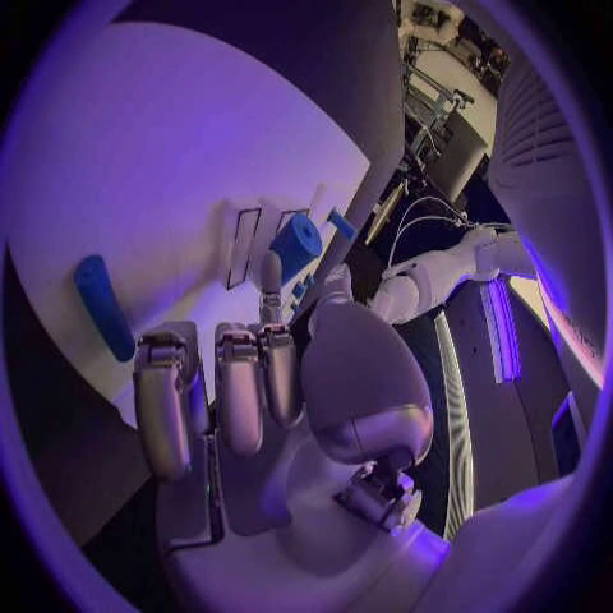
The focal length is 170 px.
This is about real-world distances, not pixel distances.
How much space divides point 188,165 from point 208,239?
0.04 meters

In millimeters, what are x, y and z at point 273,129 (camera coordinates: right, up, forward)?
(-19, 92, 89)

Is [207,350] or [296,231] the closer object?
[296,231]

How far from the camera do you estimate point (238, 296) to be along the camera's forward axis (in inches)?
6.98

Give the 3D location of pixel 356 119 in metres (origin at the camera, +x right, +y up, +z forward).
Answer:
(0.065, 0.178, 0.154)

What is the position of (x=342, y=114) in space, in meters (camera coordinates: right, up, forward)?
(0.040, 0.155, 0.130)

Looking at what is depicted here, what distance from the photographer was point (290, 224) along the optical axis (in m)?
0.13

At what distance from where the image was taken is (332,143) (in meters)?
0.15

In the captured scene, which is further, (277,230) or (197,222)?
(277,230)

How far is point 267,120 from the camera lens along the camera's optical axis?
81 mm

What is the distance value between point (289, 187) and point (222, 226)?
69mm

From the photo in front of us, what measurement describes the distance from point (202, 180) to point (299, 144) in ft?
0.27

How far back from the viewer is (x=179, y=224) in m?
0.07

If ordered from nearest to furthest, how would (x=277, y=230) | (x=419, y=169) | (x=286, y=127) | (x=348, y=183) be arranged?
(x=286, y=127) → (x=277, y=230) → (x=348, y=183) → (x=419, y=169)

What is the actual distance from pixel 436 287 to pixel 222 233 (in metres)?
0.44

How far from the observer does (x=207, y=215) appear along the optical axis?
8.9cm

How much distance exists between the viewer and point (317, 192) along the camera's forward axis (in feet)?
0.61

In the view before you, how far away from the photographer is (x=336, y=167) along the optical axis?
0.616 feet

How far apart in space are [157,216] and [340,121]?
0.18 meters

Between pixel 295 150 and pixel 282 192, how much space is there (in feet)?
0.10

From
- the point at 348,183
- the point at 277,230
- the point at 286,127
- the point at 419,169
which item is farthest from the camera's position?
the point at 419,169

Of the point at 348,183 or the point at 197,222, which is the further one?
the point at 348,183

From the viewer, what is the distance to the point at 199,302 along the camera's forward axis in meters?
0.13
